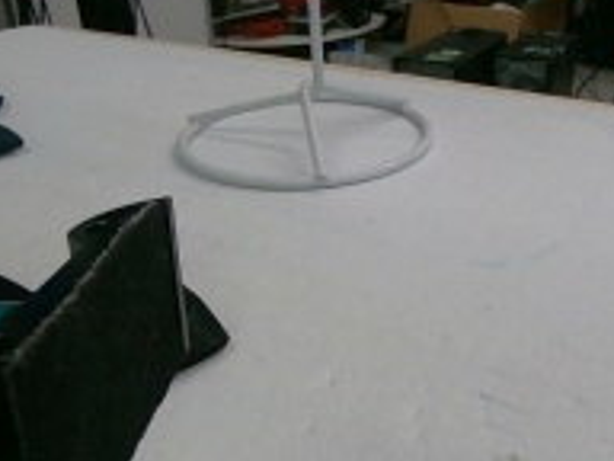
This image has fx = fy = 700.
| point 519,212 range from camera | 28.9 cm |
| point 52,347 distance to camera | 6.9 cm |
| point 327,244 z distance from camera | 27.7 cm |
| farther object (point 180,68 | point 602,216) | point 180,68 |
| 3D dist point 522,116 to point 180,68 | 26.6 cm |
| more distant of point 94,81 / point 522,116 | point 94,81 |
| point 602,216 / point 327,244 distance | 11.7 cm |
